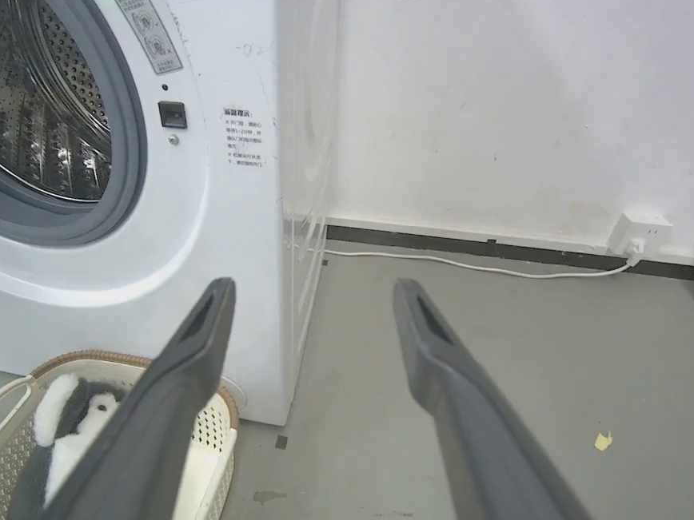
> distance from camera to pixel x=591, y=349?
80.0 cm.
> What's the distance to the toy seen at x=66, y=415 from the camera position?
42.7 cm.
> How far away from the viewer does pixel x=595, y=205 sit?
89.7 cm.
> Depth of pixel x=260, y=455 from the viewer?
57.1 cm.
> Give the 3D distance separating pixel x=595, y=205 and the toy seen at x=66, y=415.
102.8 cm.
> What is the distance between the camera and pixel x=652, y=29?
70.3 cm.
> What's nearer the camera in this picture, pixel x=146, y=303 or pixel x=342, y=371?
Pixel x=146, y=303.
> Give me the range from the camera to pixel x=330, y=440.
60.3 cm.
